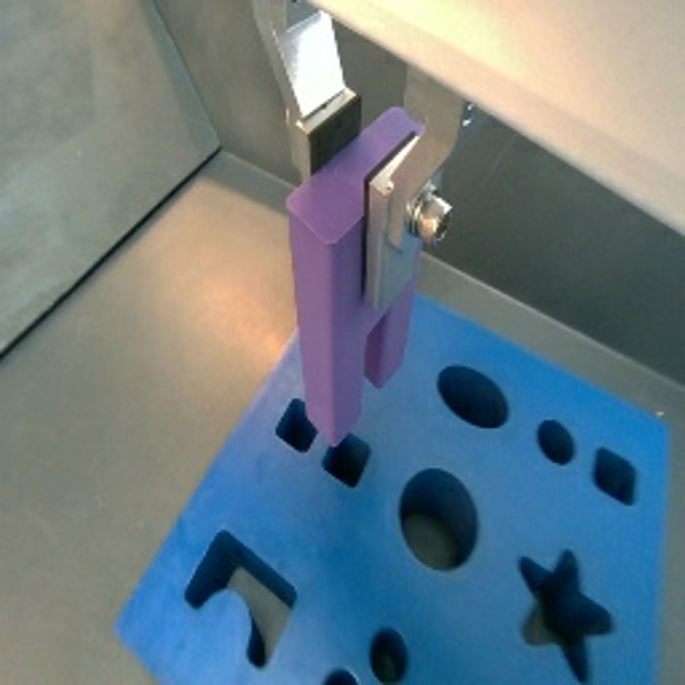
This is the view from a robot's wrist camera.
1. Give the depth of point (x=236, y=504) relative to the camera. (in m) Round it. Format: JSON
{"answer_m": 0.23}
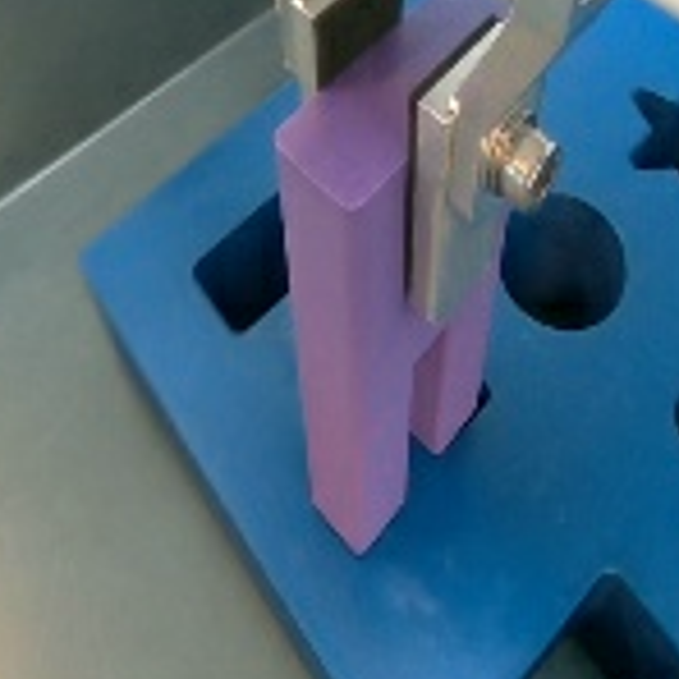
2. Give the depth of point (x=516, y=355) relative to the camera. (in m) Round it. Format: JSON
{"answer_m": 0.22}
